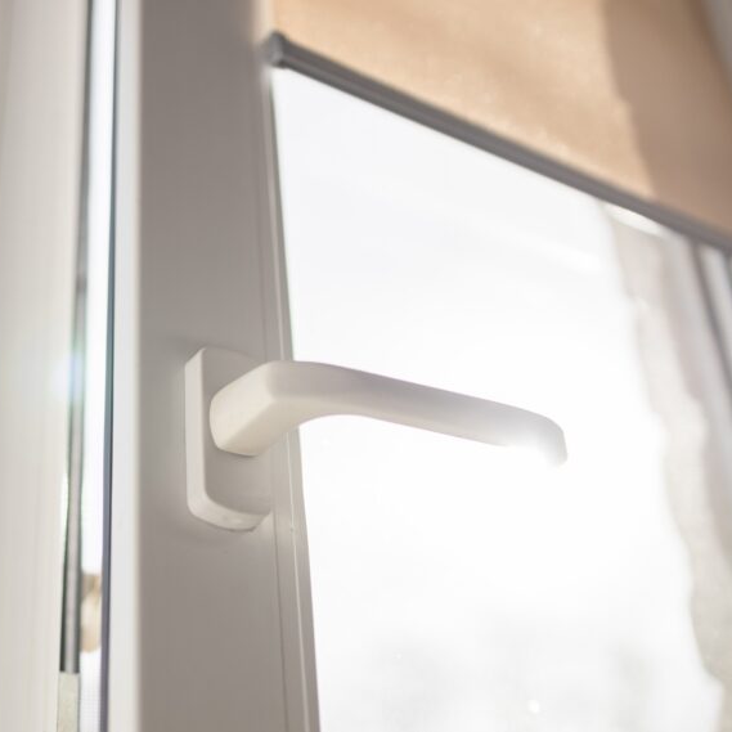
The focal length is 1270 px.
| further back: the spot at x=539, y=516 or the window handle lever near x=304, y=395 | spot at x=539, y=516 |
| Euclidean distance the grey metal bar near x=520, y=156 to the window handle lever near x=304, y=395 (metres) | 0.262 |
| the spot at x=387, y=695 z-depth (metres) | 0.501 |
| farther object (the grey metal bar near x=520, y=156 | the spot at x=173, y=278) | grey metal bar near x=520, y=156 |
